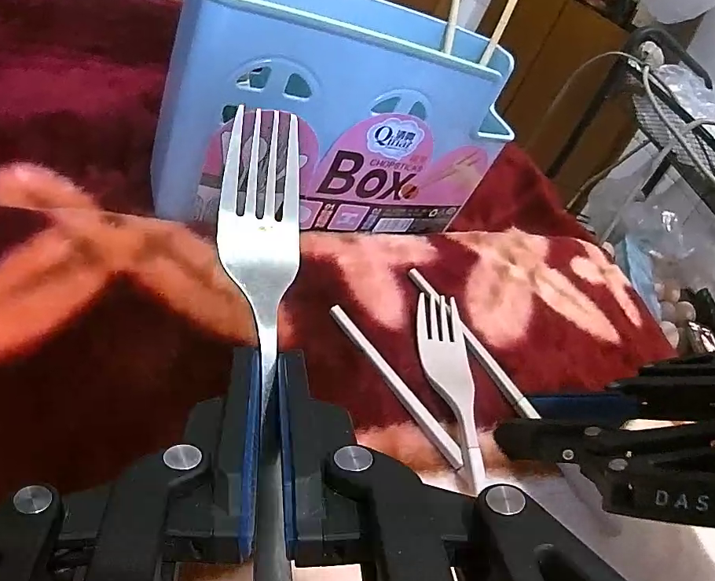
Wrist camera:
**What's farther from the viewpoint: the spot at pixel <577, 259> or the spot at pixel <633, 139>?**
The spot at pixel <633, 139> is deeper.

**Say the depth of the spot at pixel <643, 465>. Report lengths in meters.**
0.136 metres from the camera.

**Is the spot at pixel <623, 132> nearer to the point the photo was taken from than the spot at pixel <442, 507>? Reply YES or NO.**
NO

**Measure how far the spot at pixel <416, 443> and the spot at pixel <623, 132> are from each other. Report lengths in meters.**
Approximately 0.792 metres.

